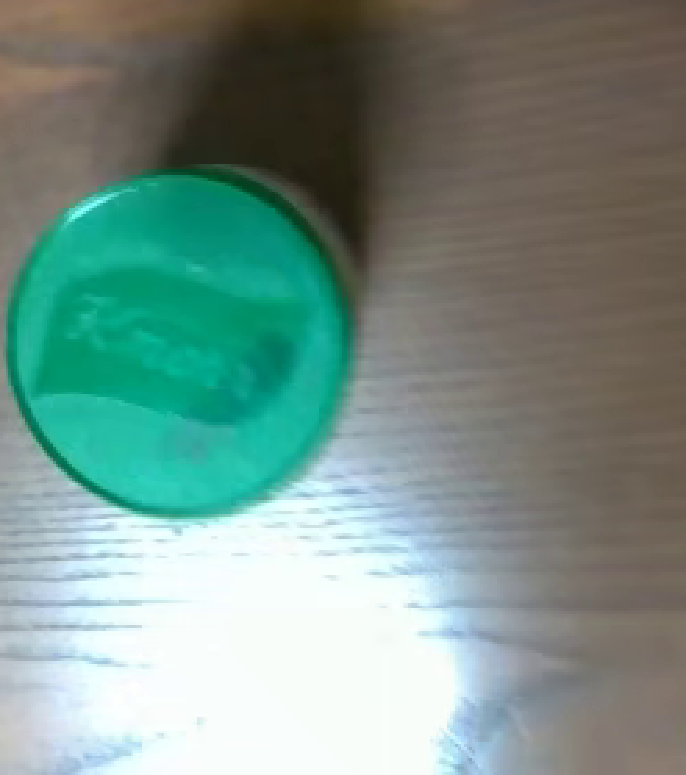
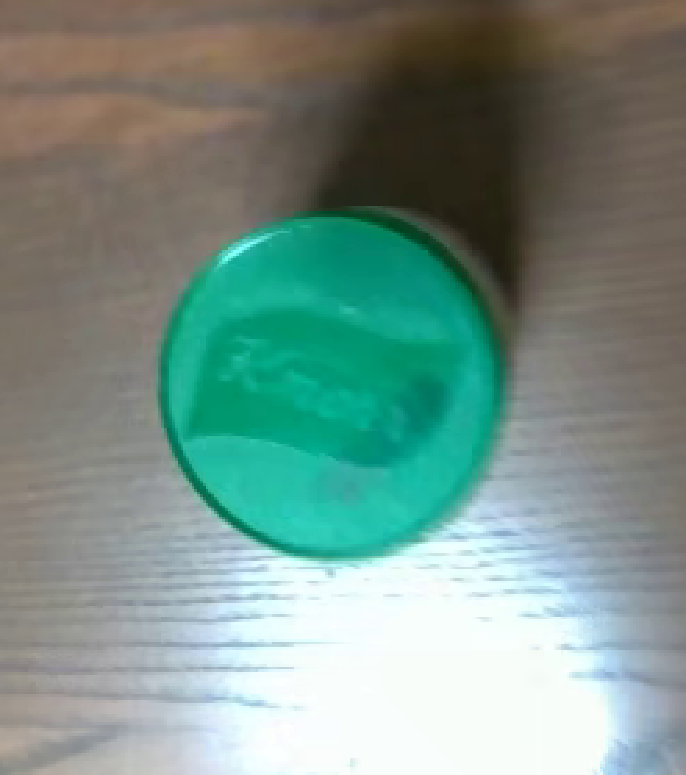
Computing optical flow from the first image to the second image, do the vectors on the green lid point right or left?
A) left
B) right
B)
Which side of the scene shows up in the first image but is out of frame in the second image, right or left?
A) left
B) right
B)
